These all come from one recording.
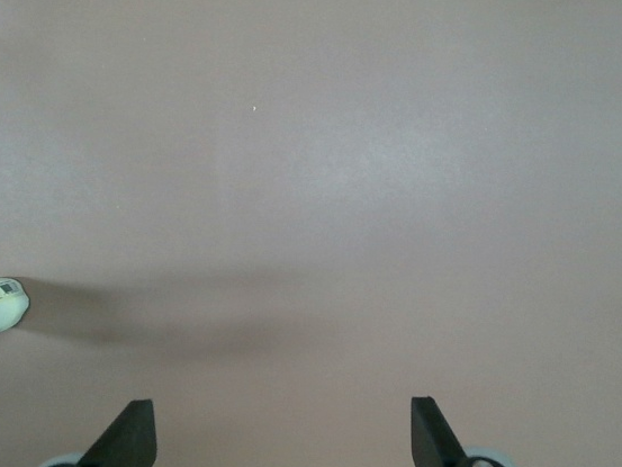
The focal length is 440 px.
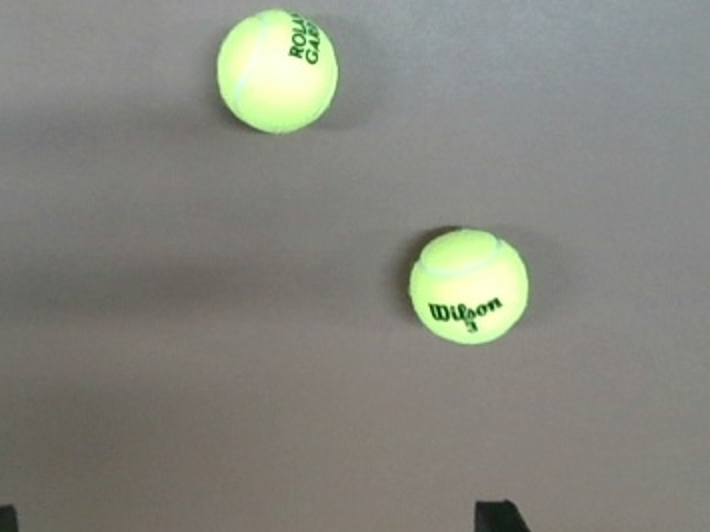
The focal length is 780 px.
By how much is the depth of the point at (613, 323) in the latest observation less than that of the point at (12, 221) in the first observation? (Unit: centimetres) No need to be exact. 9 cm.
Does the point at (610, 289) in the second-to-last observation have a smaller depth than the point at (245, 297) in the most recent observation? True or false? False.
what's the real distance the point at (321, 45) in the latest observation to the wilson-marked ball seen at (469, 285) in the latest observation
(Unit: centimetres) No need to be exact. 15 cm.
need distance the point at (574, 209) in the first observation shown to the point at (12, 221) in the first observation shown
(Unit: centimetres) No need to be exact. 78 cm.
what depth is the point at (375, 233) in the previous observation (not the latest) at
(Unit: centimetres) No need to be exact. 60 cm.
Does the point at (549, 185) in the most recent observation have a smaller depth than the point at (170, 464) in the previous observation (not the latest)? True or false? True.
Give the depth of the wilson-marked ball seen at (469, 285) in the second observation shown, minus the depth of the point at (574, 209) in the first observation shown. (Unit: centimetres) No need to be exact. -16 cm.
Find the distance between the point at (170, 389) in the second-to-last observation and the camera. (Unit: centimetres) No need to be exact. 61 cm.
